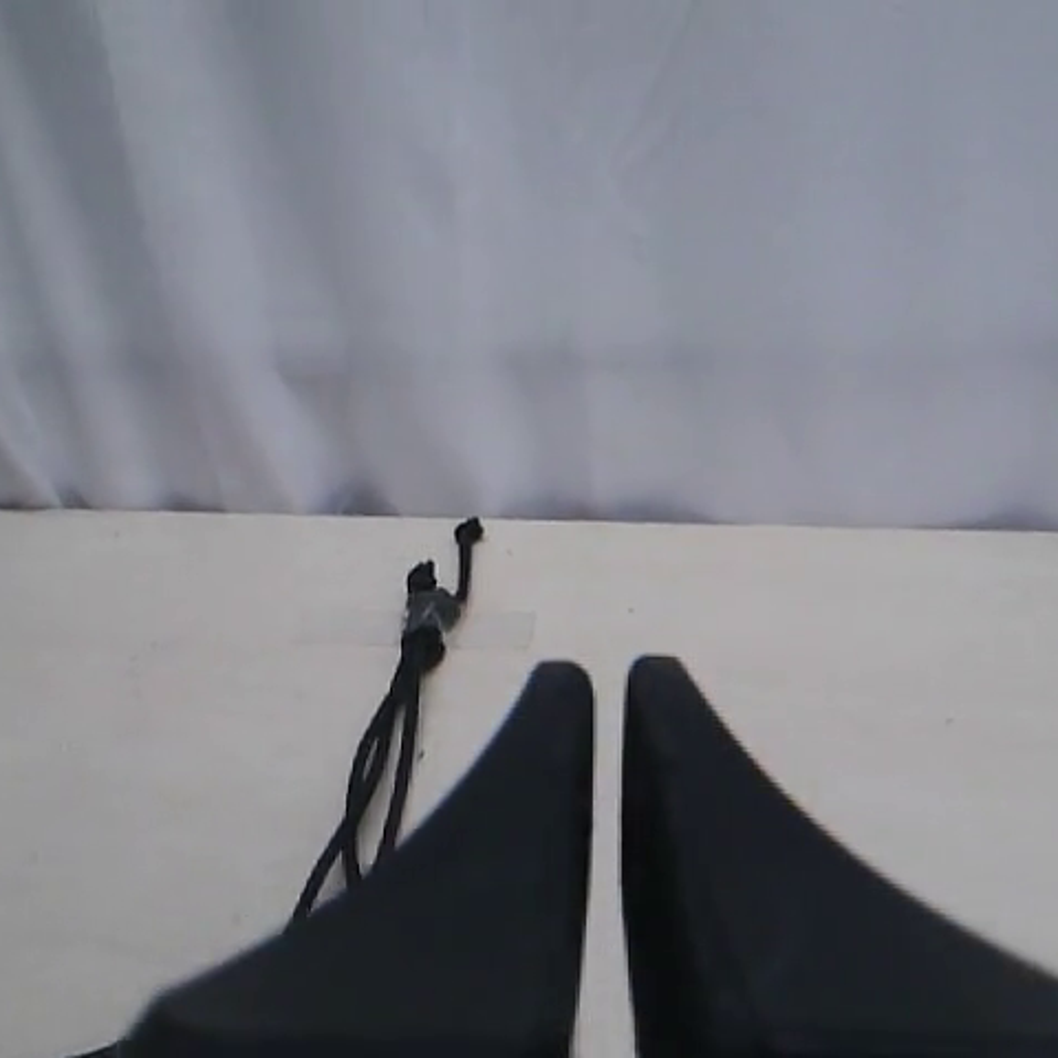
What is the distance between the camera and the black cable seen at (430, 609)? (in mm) Roughly 616 mm from the viewpoint.
